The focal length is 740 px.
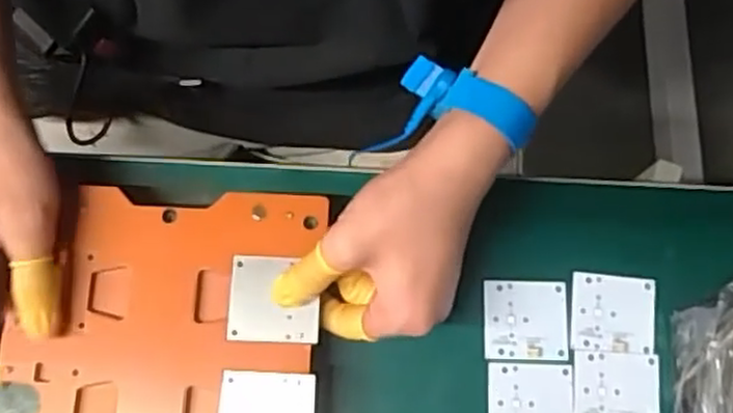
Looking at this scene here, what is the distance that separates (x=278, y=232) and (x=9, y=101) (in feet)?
0.493

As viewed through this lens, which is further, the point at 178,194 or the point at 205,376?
the point at 178,194

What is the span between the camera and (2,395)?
406 millimetres

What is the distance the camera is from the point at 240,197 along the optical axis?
404 millimetres

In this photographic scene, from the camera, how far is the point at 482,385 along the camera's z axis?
414mm

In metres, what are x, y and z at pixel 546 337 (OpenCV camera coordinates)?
(0.102, 0.074, 0.421)

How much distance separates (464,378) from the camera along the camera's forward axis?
41.5 cm

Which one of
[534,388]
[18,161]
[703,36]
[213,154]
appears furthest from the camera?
[703,36]

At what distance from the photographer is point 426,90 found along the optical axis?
0.387 meters

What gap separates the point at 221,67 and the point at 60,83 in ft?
0.364

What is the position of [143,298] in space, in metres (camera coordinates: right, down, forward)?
(-0.117, 0.048, 0.391)

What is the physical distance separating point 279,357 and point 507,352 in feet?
0.423

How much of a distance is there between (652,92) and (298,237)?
2.777 feet

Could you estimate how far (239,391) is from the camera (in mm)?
380

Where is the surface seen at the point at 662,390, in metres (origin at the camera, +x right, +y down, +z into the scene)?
(0.165, 0.103, 0.414)

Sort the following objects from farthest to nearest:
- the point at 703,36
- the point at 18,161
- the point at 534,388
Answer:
the point at 703,36
the point at 534,388
the point at 18,161

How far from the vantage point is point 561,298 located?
42.6 centimetres

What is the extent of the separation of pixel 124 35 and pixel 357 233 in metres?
0.220

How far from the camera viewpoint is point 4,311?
1.280 feet

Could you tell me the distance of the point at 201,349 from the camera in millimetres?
386

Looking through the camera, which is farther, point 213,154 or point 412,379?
point 213,154

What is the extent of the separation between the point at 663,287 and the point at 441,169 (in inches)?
6.65

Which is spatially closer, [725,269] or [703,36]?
[725,269]
